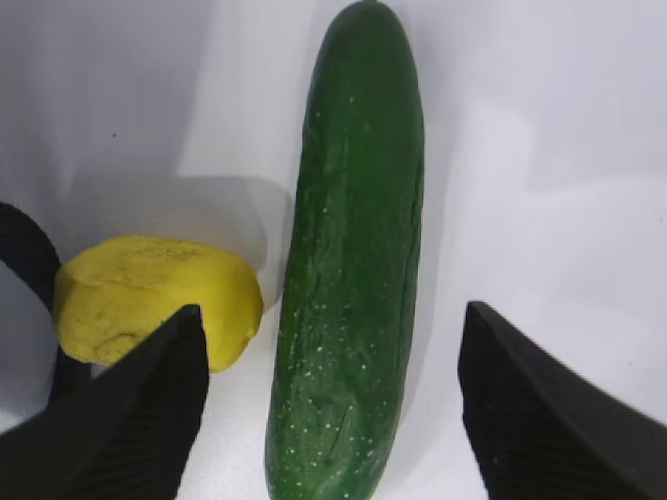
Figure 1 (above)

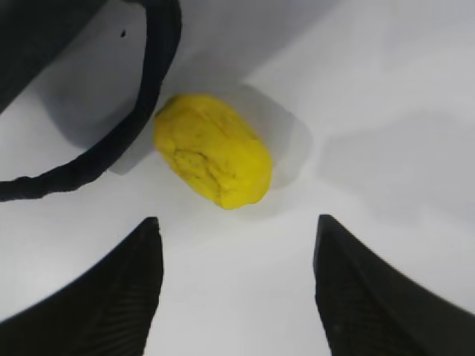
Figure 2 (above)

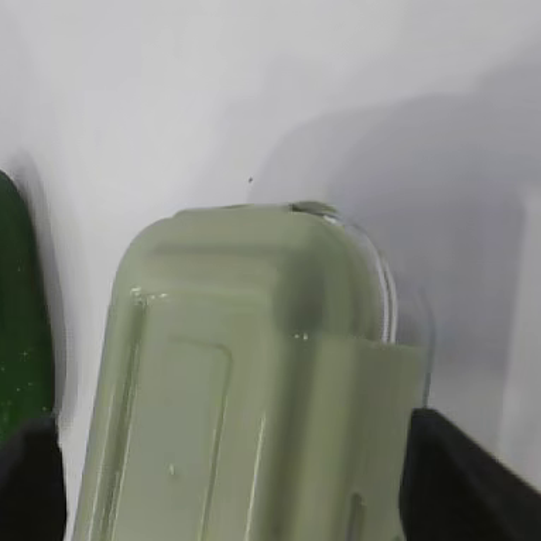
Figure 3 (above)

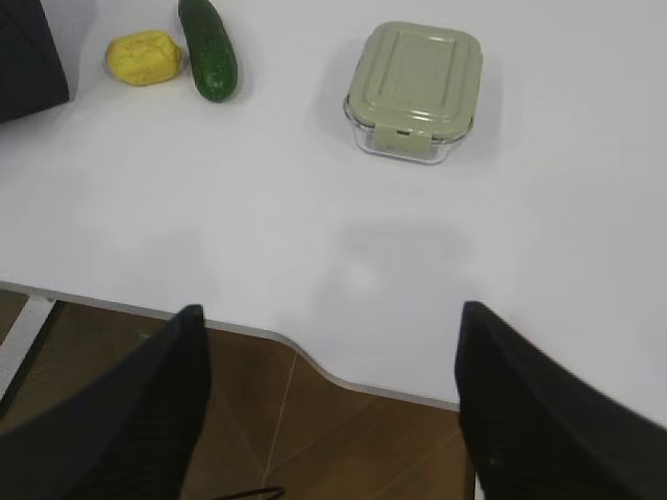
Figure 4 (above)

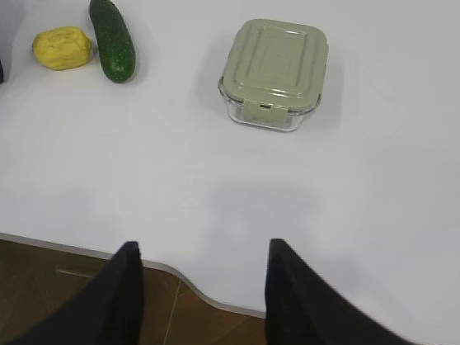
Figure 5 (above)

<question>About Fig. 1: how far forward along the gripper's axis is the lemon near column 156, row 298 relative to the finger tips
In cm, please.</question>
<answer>Close to 3.4 centimeters.</answer>
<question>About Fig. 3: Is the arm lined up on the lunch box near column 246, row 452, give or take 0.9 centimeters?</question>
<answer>Nope</answer>
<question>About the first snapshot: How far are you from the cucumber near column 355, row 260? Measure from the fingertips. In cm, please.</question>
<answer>That's about 3.2 centimeters.</answer>
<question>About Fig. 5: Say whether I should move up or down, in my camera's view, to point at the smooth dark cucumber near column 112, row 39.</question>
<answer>Go up.</answer>
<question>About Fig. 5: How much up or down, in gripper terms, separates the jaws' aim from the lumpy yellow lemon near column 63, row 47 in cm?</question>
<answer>Move 2.0 centimeters up.</answer>
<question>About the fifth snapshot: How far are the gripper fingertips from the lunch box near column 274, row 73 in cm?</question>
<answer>Approximately 33.9 centimeters.</answer>
